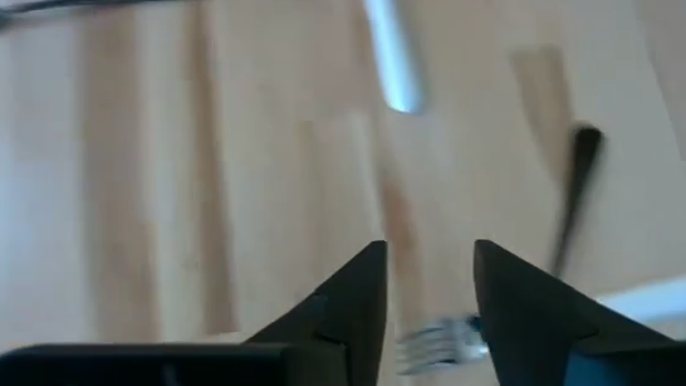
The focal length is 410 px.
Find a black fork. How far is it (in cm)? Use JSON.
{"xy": [574, 199], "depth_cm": 23.1}
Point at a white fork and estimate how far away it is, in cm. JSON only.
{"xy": [657, 299], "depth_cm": 21.9}
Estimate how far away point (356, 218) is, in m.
0.232
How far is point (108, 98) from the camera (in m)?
0.252
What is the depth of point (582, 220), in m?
0.229
